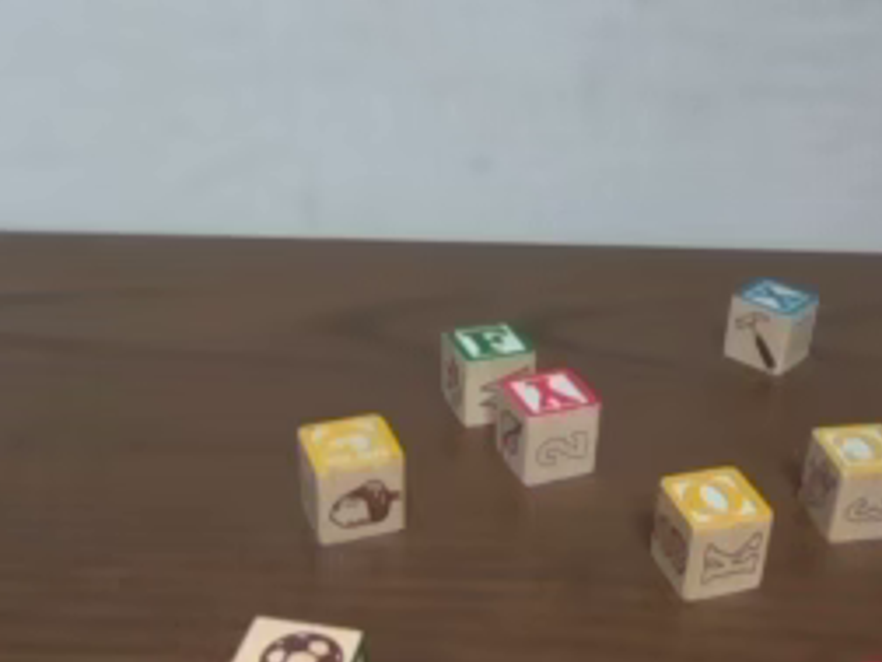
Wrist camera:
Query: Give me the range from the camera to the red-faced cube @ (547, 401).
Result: Depth: 16.6 inches.
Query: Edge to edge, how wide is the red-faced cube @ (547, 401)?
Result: About 1.4 inches, judging by the image.
